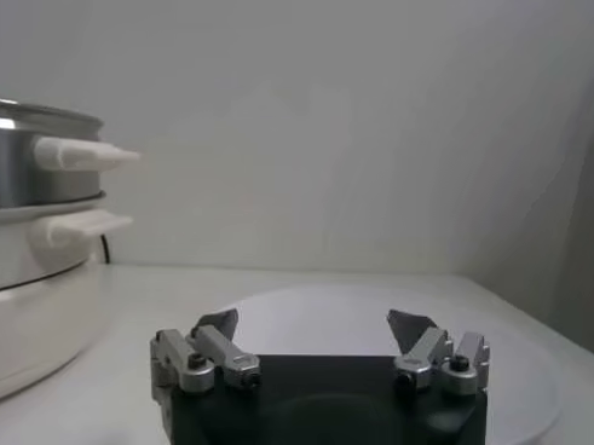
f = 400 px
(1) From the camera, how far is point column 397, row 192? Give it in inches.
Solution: 26.8 in.
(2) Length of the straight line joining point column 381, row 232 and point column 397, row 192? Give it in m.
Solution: 0.074 m.
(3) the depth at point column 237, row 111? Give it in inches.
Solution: 25.7 in.
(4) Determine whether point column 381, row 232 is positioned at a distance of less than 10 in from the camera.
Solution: No.
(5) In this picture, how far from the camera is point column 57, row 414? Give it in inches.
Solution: 11.3 in.
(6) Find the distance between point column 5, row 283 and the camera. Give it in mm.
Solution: 280 mm.
